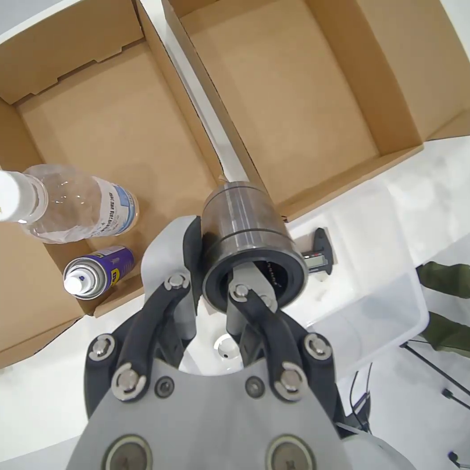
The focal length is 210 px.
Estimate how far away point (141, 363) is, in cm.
6.4
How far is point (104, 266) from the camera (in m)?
0.214
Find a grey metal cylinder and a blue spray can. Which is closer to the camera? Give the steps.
Grey metal cylinder: at (243, 227), depth ≈ 11.4 cm
Blue spray can: at (91, 274), depth ≈ 20.1 cm
Compare the depths: 11.4 < 20.1
Closer to the camera: grey metal cylinder
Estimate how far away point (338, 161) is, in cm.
31.5
